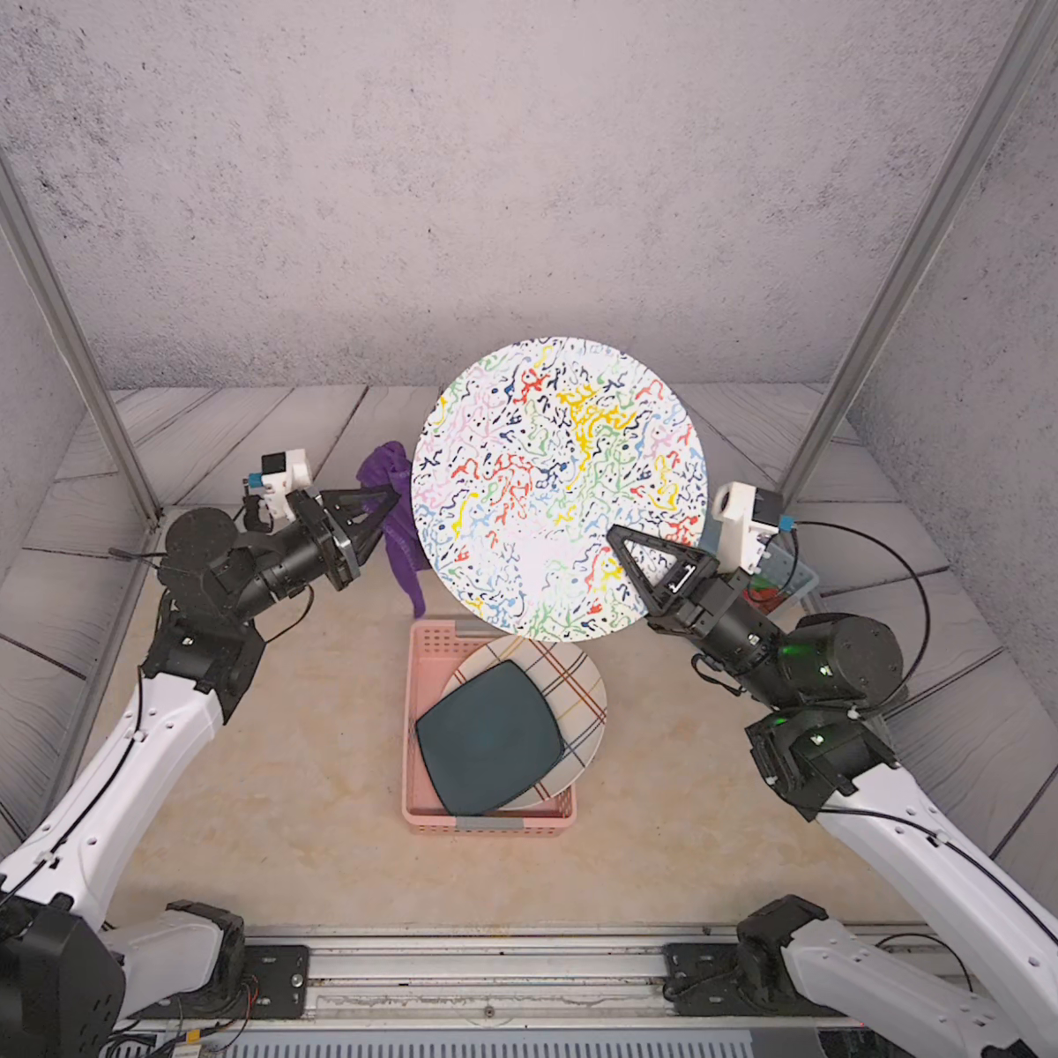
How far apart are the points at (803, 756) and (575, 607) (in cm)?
20.7
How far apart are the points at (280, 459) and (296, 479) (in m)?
0.03
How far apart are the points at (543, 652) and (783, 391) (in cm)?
59.9
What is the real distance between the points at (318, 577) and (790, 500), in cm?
97.9
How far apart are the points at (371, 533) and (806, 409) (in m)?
0.86
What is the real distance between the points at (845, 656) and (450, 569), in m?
0.29
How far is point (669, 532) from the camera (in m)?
0.57
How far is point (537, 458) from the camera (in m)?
0.56
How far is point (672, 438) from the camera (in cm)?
56.8
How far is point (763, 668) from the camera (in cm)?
53.7
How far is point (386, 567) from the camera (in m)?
0.65
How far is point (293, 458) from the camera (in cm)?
66.8
